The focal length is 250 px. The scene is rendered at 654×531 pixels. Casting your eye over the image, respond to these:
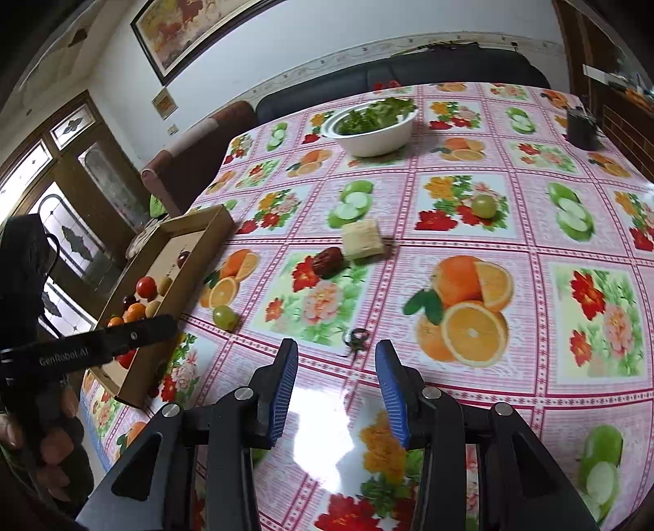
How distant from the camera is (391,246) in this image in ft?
0.709

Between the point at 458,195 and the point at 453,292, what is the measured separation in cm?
12.0

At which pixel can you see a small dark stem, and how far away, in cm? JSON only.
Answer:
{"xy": [355, 341], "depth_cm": 17.2}

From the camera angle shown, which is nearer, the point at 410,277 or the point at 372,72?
the point at 410,277

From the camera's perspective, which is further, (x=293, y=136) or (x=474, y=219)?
(x=293, y=136)

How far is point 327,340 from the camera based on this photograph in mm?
180

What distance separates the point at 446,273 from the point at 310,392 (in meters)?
0.131

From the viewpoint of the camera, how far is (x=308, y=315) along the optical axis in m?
0.201

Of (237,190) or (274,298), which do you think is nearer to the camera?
(274,298)

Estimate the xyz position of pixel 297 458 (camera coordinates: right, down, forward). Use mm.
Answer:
(-23, 113, 129)

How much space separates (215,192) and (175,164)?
3.322 ft

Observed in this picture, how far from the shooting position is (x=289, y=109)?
4.285ft

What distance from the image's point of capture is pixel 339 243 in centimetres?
24.2

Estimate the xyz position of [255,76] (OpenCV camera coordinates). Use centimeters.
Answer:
(-57.7, -150.8, 132.7)

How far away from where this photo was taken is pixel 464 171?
0.243 meters

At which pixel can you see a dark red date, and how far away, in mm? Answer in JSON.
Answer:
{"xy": [327, 261], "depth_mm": 214}

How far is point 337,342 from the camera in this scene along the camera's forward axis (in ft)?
0.577

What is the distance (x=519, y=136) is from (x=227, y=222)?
46.8 cm

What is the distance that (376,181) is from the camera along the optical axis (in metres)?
0.285
